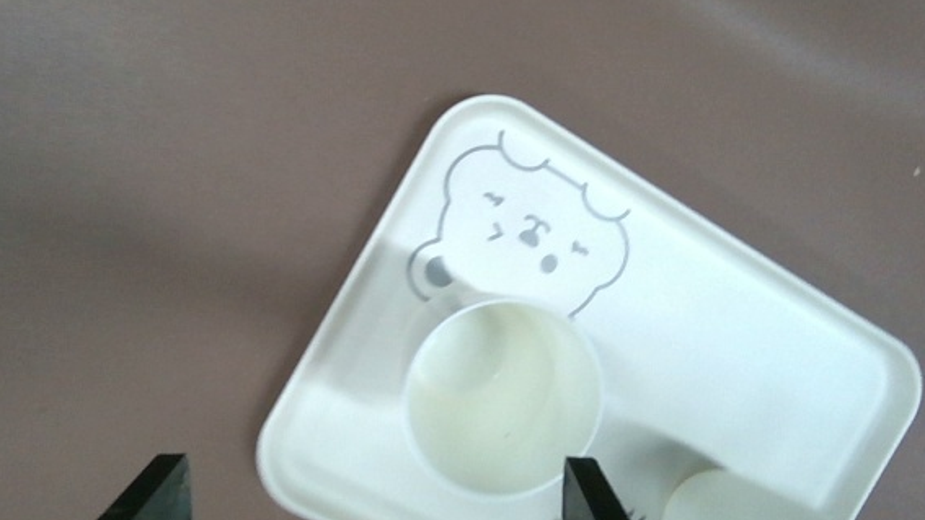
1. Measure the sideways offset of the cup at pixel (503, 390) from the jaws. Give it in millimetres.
right by 53
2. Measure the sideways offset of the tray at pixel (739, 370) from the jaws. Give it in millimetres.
right by 181
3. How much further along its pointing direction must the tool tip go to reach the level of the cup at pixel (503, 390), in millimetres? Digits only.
149
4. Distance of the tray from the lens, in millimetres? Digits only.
333
